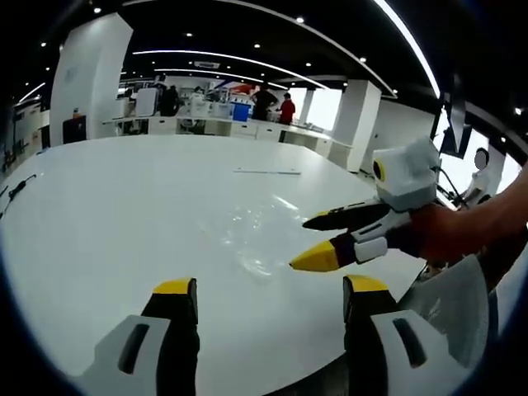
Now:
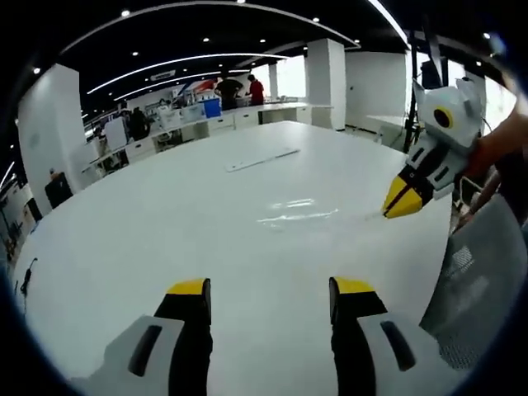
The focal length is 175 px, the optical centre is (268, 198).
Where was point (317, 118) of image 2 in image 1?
[334, 154]
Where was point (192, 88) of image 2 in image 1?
[229, 87]
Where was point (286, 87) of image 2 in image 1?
[316, 115]
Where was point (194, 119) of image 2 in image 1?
[221, 116]
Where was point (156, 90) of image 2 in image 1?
[195, 76]
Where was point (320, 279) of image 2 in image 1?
[276, 274]
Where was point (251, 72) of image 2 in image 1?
[288, 90]
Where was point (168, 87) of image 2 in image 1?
[208, 77]
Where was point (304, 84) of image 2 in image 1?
[334, 118]
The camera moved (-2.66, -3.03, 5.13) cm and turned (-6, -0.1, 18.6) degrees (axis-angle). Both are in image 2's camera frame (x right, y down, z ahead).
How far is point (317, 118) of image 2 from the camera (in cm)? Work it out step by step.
In image 1: (334, 154)
Lens distortion: too large to triangulate
Depth: about 386.2 cm
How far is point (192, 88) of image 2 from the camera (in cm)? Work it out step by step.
In image 1: (229, 87)
Lens distortion: too large to triangulate
Depth: about 514.5 cm
